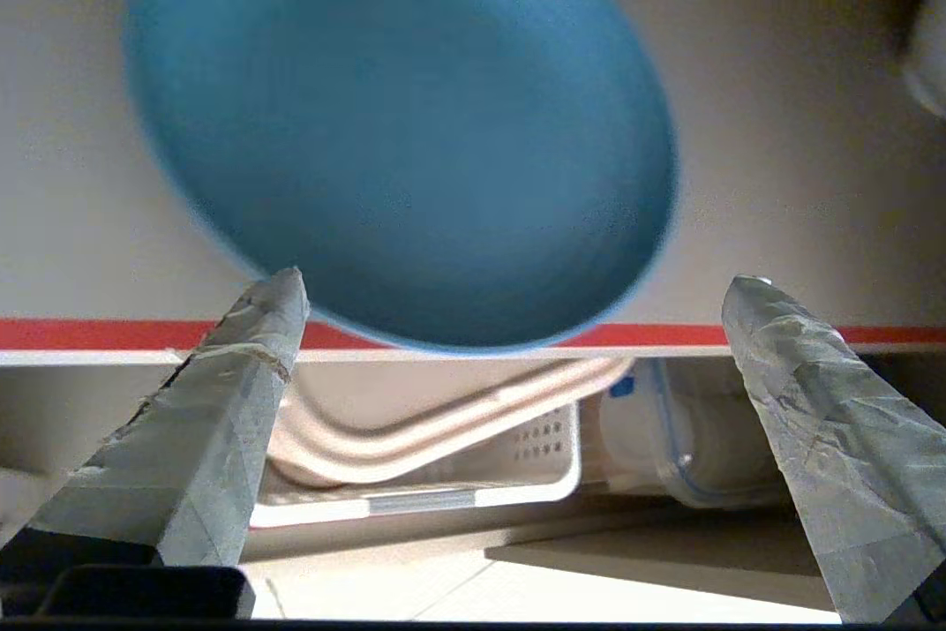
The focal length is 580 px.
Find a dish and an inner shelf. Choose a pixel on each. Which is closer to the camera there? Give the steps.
Dish: at (397, 167), depth ≈ 21.4 cm
Inner shelf: at (36, 335), depth ≈ 15.6 cm
Comparison: 15.6 < 21.4
Answer: inner shelf
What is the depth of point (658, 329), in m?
0.24
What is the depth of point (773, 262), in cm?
27.7
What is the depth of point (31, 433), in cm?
48.0
